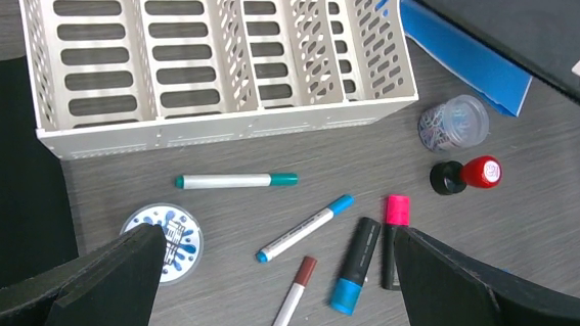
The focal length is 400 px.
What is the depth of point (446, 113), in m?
0.453
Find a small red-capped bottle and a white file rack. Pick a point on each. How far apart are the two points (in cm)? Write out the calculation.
Small red-capped bottle: pixel (451, 177), depth ≈ 46.7 cm
White file rack: pixel (167, 41), depth ≈ 39.6 cm
Difference in the image plane ≈ 33.8 cm
Depth difference = 46.7 - 39.6 = 7.1 cm
Distance = sqrt(difference in the image plane^2 + depth difference^2) = sqrt(33.8^2 + 7.1^2) = 34.5 cm
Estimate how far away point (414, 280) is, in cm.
12.7
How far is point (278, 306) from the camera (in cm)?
40.5
